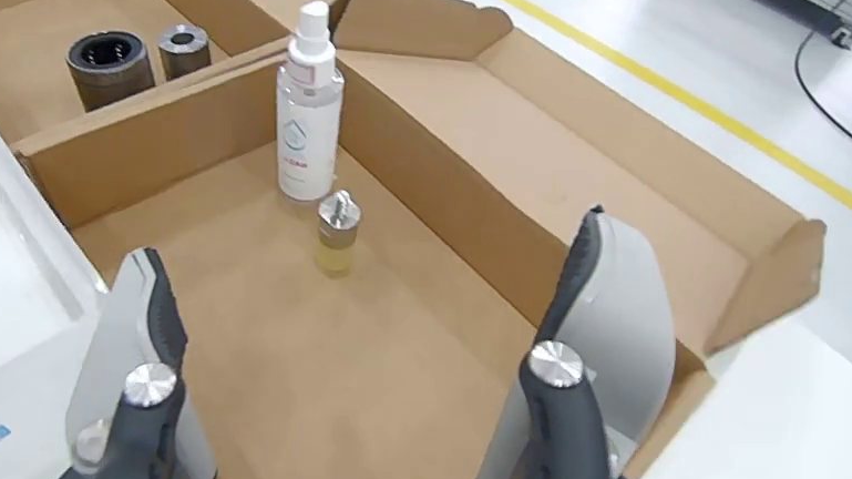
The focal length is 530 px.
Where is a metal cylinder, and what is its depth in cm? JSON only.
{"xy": [109, 65], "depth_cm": 33.8}
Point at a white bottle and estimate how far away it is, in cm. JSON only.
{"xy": [310, 81], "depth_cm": 30.0}
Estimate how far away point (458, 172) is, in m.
0.335
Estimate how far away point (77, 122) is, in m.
0.311
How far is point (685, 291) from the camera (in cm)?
30.9
